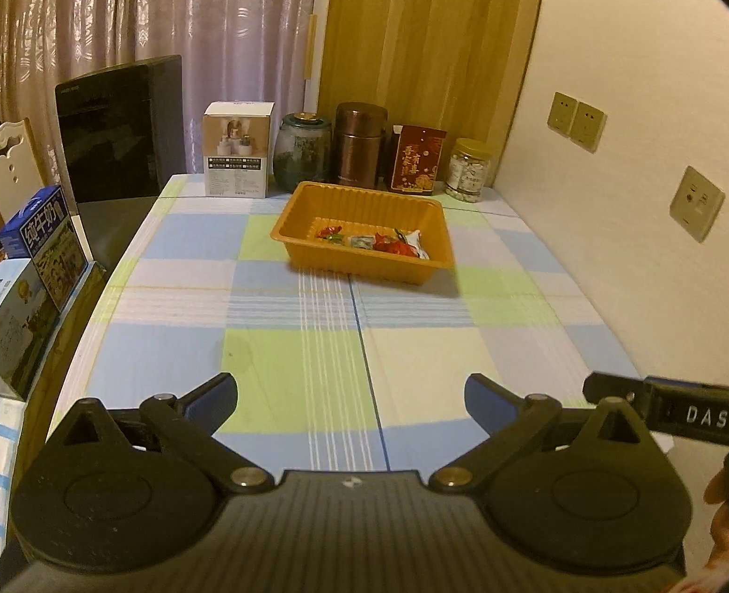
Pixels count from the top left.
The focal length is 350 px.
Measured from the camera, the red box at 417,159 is 739 mm away.
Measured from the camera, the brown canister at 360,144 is 691 mm away.
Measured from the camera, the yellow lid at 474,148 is 755 mm away.
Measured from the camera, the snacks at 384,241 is 574 mm away.
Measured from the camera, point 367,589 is 36 mm away.
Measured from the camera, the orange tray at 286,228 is 536 mm away.
